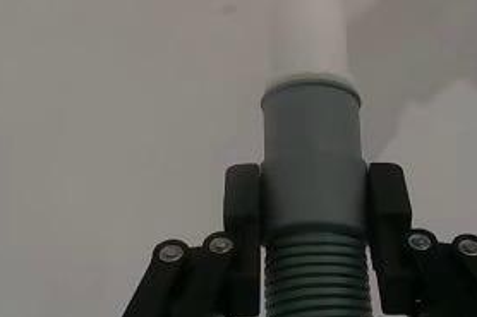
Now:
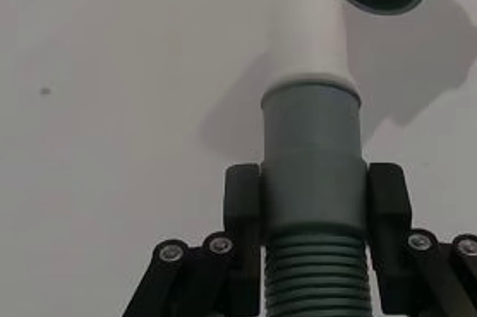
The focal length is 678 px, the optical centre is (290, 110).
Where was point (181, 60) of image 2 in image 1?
out of view
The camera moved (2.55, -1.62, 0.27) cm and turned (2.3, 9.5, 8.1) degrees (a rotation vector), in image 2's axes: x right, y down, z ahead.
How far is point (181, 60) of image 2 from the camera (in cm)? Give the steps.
Match in image 1: out of view, so can't triangulate
Depth ≈ 29.1 cm
